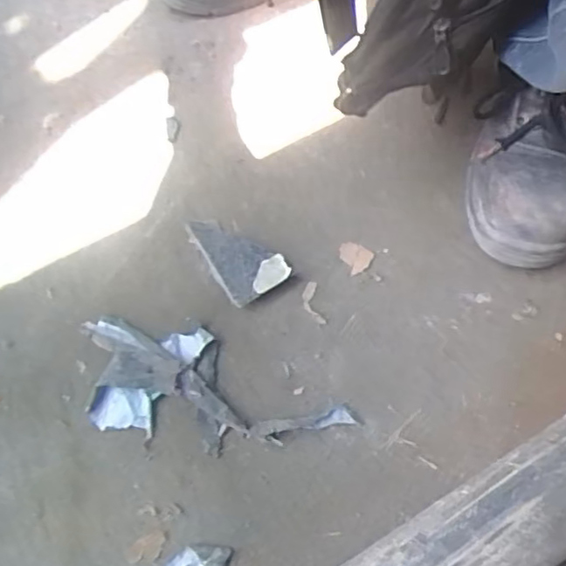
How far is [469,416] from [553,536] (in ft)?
0.798

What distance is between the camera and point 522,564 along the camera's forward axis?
0.814 feet

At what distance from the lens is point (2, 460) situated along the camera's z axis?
0.489m

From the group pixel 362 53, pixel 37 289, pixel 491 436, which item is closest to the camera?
pixel 362 53

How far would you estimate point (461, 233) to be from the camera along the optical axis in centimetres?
54.9

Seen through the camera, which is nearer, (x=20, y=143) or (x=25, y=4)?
(x=20, y=143)

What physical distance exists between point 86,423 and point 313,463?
18.6 centimetres

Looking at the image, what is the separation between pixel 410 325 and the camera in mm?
516

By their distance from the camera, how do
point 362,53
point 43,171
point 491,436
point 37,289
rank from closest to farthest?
point 362,53 → point 491,436 → point 37,289 → point 43,171

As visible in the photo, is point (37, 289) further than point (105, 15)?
No

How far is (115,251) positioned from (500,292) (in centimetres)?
33.7

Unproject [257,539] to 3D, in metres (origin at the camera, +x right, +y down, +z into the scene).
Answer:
(-0.020, 0.197, 0.462)

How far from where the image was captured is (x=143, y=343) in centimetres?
50.7

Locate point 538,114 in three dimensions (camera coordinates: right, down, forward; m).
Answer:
(0.209, -0.137, 0.493)

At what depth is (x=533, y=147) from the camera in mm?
496

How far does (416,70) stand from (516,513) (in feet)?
0.968

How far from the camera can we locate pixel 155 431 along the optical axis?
19.39 inches

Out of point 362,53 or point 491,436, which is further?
point 491,436

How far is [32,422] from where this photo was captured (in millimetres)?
502

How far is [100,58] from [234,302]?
1.010 feet

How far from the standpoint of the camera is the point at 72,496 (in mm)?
473

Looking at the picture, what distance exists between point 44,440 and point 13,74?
1.240 feet

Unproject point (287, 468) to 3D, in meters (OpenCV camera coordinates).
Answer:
(0.004, 0.148, 0.480)
